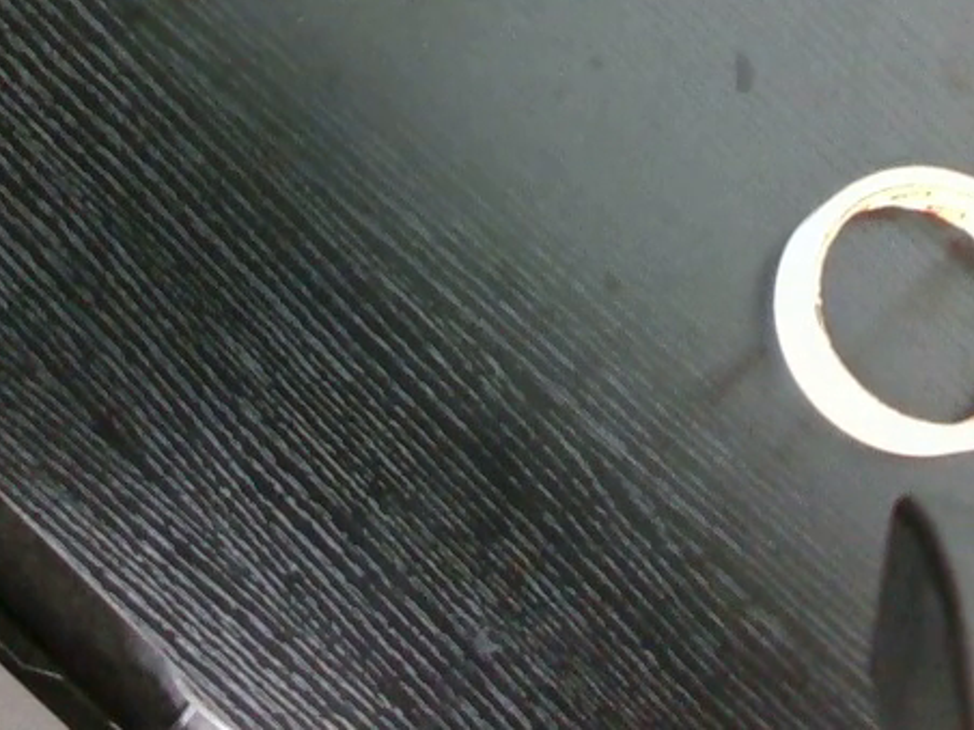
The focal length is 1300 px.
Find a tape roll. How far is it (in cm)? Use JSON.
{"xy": [925, 313], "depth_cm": 42.9}
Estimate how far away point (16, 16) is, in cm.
40.3
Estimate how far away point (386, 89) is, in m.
0.416
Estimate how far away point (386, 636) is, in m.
0.379
